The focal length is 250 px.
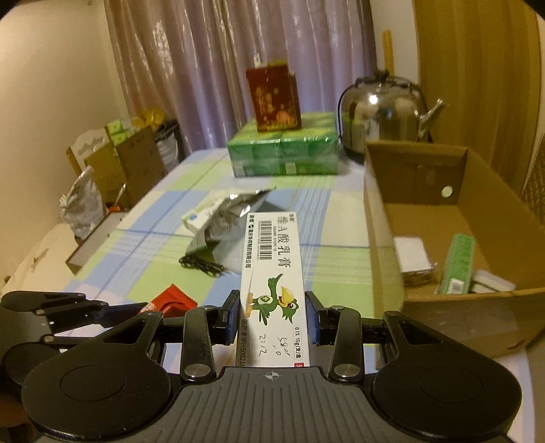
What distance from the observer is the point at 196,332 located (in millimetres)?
78

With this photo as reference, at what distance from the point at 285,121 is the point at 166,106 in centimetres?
141.4

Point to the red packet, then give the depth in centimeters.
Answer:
(171, 300), 20.2 centimeters

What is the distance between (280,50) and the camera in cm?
122.5

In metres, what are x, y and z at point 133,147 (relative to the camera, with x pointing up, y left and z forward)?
(0.483, 0.733, 1.174)

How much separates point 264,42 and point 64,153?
4.916ft

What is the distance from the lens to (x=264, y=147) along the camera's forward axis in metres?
0.573

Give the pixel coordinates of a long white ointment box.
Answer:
(272,272)

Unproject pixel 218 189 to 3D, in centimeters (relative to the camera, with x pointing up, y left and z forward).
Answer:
(11.6, 12.6, 61.2)

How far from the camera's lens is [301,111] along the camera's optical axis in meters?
1.462

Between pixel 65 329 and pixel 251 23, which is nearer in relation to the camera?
pixel 65 329

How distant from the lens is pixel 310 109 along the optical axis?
4.693 feet

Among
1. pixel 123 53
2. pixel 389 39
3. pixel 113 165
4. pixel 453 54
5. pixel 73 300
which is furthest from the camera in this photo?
pixel 123 53

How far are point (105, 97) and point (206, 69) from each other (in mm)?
903

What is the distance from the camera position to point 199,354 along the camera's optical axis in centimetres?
6.4

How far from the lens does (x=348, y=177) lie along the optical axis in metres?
0.565

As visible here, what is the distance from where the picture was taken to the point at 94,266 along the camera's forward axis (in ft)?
1.489

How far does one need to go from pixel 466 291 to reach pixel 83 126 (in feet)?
7.015

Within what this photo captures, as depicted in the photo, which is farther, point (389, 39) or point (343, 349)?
point (389, 39)

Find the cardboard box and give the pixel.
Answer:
[381, 218]
